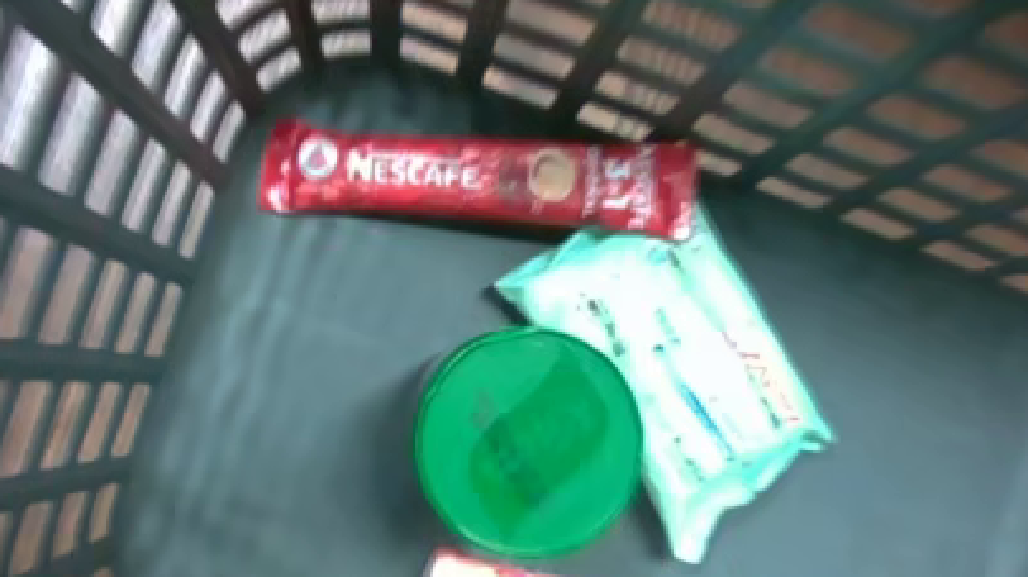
For the green plastic lid, the width is 6.3 centimeters.
Of the pale-green plastic packet and the green plastic lid, the one in front from the camera's view is the green plastic lid.
The pale-green plastic packet at pixel column 641, row 294 and the green plastic lid at pixel column 530, row 416 sit about 8.6 centimeters from each other.
